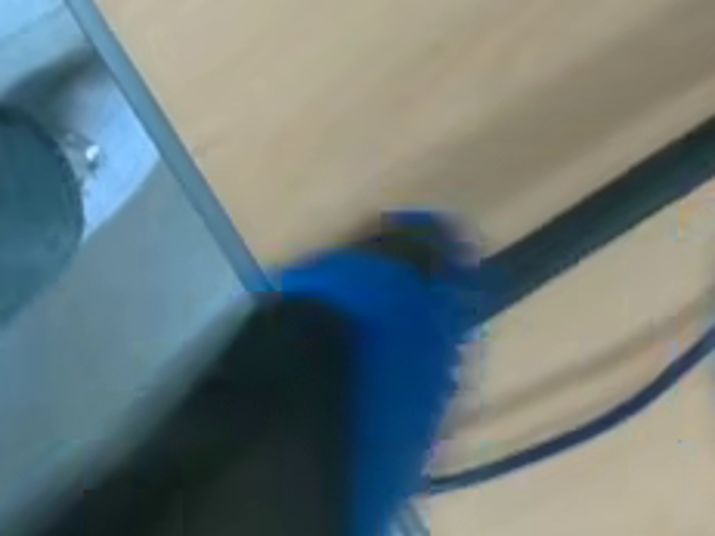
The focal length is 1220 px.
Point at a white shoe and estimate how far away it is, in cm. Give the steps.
Location: (69, 97)
Opposite edges: (48, 70), (125, 200)
Apparent size = √((125 − 48)² + (200 − 70)²) = 151 px
Real size ≈ 12.9 cm
Distance = focal length × real size ÷ apparent size = 1220 × 12.9 ÷ 151 = 104.2 cm
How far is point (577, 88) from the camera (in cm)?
33.7
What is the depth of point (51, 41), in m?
1.029
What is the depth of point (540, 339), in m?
0.365
